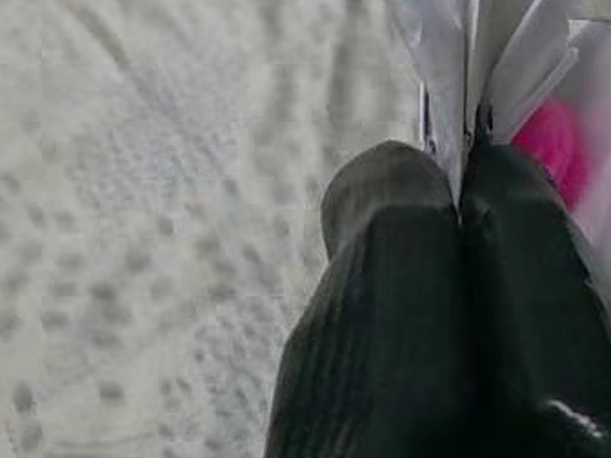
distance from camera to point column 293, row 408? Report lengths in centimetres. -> ~6.3 centimetres.
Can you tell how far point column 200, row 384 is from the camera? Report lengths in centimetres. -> ~22.3 centimetres.
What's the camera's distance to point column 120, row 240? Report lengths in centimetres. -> ~26.1 centimetres.
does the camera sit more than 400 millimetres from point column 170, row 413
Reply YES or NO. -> NO.
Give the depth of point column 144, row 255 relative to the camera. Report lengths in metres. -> ~0.256 metres.
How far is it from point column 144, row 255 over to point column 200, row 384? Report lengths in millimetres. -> ~54 millimetres.
